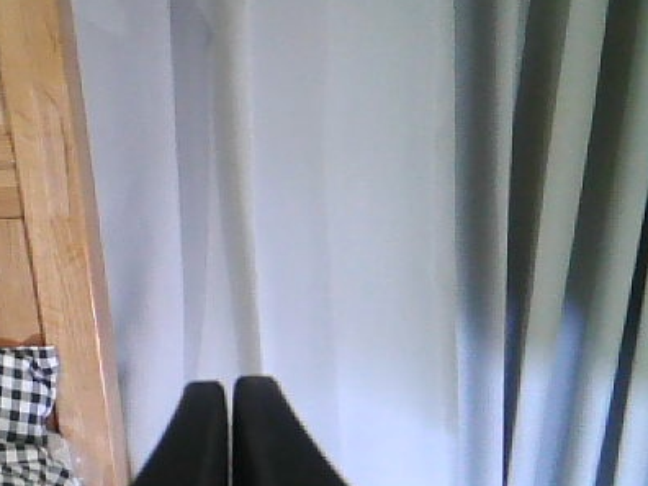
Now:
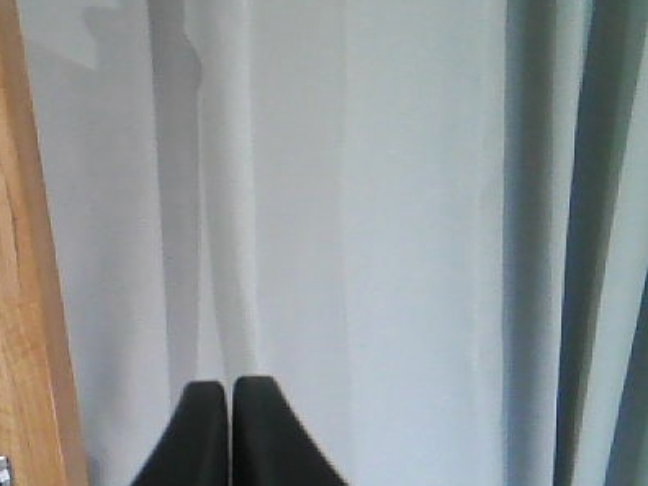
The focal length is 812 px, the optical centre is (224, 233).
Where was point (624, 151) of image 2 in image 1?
[555, 105]
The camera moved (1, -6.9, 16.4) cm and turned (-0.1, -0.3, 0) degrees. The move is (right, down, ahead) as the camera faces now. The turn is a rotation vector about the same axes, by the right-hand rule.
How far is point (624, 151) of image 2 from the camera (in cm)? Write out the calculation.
In image 1: (555, 105)
Lens distortion: small
With the camera's turn undone = (555, 105) rotated by (0.1, 0.3, 0) degrees = (560, 103)
Disparity in x = 560 - 624 = -64 px
Pixels from centre = 560 - 224 = 336 px
Depth = (focal length × move right - pixels from centre × move ahead) / disparity = (812 × 1 - 336 × 16.4) / (-64) = (812 - 5510.4) / (-64) = -4698.4 / (-64) = 73.4 cm
